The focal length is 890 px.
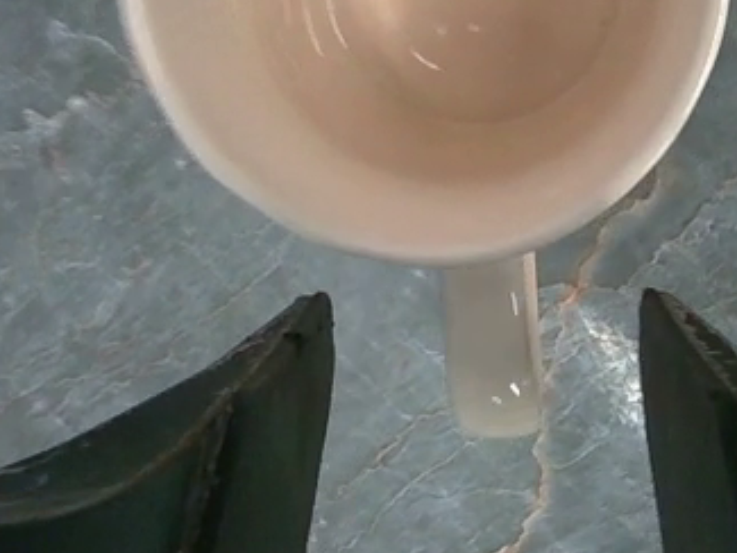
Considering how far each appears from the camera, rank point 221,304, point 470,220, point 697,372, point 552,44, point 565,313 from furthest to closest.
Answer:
point 221,304 → point 565,313 → point 552,44 → point 470,220 → point 697,372

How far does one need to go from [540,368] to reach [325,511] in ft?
0.256

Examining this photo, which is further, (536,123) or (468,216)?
(536,123)

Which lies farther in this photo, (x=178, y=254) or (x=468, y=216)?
(x=178, y=254)

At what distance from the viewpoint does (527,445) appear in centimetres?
24.8

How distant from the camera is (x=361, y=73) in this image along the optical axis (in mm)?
212

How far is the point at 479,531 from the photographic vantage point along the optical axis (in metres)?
0.260

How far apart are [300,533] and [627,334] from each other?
131mm

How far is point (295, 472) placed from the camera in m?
0.123

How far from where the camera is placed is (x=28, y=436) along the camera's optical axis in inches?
11.08

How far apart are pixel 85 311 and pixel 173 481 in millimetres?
195

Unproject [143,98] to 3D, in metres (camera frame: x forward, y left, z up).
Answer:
(0.241, 0.058, 0.047)

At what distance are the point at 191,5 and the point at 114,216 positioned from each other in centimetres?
12.3

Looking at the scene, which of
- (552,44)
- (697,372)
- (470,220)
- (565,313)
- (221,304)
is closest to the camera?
(697,372)

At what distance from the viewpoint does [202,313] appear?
0.842 ft

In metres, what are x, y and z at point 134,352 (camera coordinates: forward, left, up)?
(0.265, 0.065, -0.021)

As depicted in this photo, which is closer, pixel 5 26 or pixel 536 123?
pixel 536 123

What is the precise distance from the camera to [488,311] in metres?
0.237

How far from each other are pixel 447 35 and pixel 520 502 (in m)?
0.132

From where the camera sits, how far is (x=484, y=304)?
237 mm

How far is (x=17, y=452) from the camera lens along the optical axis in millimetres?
284

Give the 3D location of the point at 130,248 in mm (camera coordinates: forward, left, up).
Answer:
(255, 64, 8)

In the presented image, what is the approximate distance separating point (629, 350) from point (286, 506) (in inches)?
5.54
